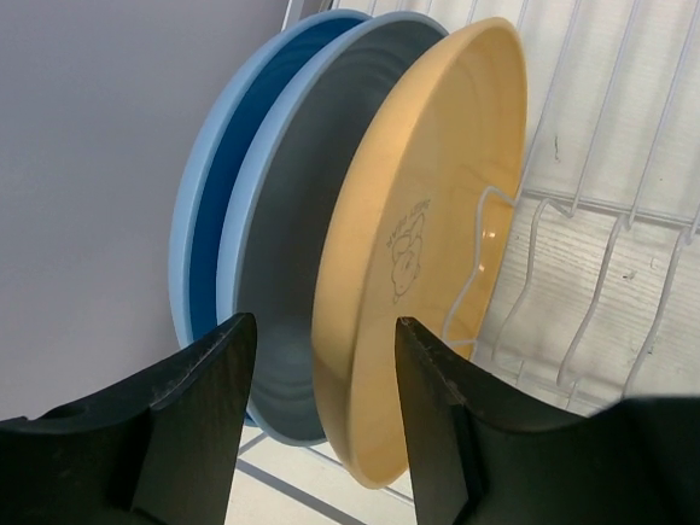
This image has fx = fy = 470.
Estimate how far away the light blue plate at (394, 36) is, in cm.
16.5
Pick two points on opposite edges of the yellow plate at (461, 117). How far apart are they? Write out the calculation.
Physical span ≈ 16.1 cm
Opposite edges: (329, 439), (497, 18)
Span in pixels = sqrt((497 - 329)^2 + (439 - 18)^2) = 453 px
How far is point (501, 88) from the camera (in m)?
0.215
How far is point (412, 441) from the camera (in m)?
0.119
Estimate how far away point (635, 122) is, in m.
0.275
